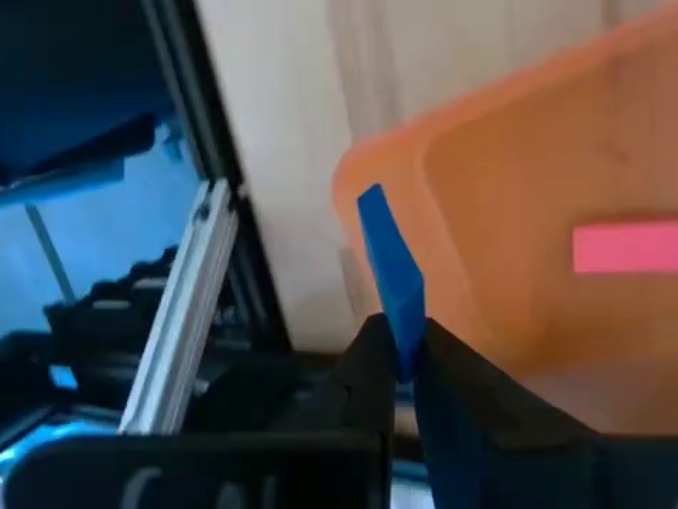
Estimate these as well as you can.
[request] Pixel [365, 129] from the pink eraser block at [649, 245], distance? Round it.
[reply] 13cm
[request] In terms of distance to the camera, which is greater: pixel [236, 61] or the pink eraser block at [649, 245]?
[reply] pixel [236, 61]
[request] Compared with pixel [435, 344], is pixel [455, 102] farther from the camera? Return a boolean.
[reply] true
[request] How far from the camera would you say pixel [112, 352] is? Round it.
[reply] 35cm
